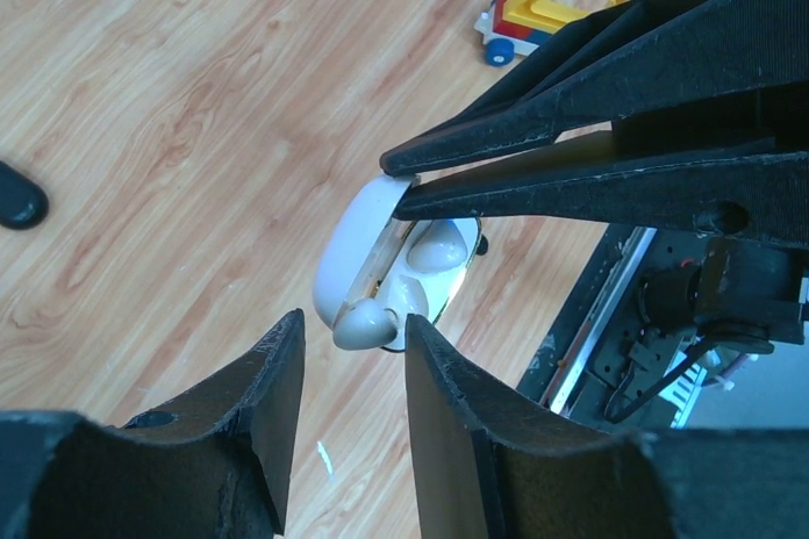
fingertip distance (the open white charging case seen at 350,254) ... 2.2 cm.
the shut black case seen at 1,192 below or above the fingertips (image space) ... Above.
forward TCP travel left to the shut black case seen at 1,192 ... 19.0 cm.
